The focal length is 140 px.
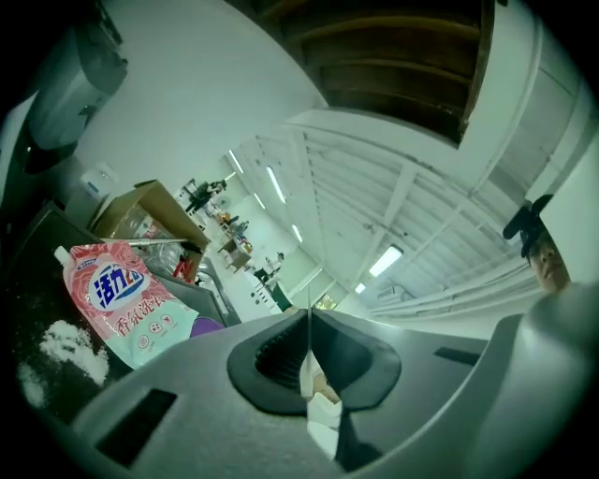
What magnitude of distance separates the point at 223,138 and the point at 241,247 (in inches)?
146.11

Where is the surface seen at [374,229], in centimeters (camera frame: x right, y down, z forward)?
(97.9, -14.0, 187.1)

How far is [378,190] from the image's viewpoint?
1676 millimetres

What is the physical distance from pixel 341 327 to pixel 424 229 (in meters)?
1.990

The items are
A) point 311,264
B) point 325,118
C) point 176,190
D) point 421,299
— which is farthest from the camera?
point 311,264

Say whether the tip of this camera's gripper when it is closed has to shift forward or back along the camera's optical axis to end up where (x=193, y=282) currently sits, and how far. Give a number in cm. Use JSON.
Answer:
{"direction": "forward", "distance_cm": 55.1}

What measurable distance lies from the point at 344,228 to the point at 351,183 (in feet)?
3.952

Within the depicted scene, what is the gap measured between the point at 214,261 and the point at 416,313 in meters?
4.991

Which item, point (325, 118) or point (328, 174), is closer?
point (325, 118)

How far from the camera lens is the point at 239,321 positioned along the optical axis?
39.51 inches

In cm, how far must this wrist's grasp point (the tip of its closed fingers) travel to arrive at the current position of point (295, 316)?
2.3

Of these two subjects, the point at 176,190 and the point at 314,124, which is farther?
the point at 314,124

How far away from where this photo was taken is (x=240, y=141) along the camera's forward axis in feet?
3.283

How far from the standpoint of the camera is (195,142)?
75.1 cm

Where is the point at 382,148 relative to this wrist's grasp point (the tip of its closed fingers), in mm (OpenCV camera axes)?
(662, -850, 906)

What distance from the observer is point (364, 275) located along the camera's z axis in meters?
3.566

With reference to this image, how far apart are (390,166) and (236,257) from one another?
4.260 meters

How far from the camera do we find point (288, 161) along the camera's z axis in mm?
2791

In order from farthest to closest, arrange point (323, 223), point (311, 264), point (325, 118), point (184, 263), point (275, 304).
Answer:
1. point (311, 264)
2. point (323, 223)
3. point (275, 304)
4. point (325, 118)
5. point (184, 263)

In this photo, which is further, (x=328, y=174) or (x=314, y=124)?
(x=328, y=174)

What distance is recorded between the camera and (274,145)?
2.748m

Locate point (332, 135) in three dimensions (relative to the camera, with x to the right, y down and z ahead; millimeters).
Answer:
(295, -1126, 1305)

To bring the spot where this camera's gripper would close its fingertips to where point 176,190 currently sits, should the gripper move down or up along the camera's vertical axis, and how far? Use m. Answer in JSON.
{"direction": "up", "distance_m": 0.452}

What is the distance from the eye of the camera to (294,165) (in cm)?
273.6

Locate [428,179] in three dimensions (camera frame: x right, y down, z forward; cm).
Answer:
(118.5, -58.5, 104.7)

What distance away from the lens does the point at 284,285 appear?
540.0 cm

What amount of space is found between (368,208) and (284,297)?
4.353m
